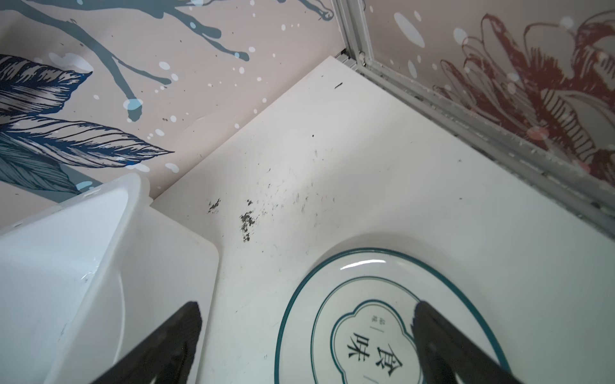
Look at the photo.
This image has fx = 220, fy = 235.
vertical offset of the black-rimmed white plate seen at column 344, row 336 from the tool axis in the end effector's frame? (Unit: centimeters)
The TCP, moving up or down in gripper coordinates to center on the black-rimmed white plate seen at column 344, row 336, needs to go 12.3 centimeters down.
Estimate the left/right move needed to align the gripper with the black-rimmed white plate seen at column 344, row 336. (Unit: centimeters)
3.8 centimeters right, approximately.
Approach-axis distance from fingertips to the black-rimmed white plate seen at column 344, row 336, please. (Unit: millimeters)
The black-rimmed white plate seen at column 344, row 336 is 62 millimeters ahead.
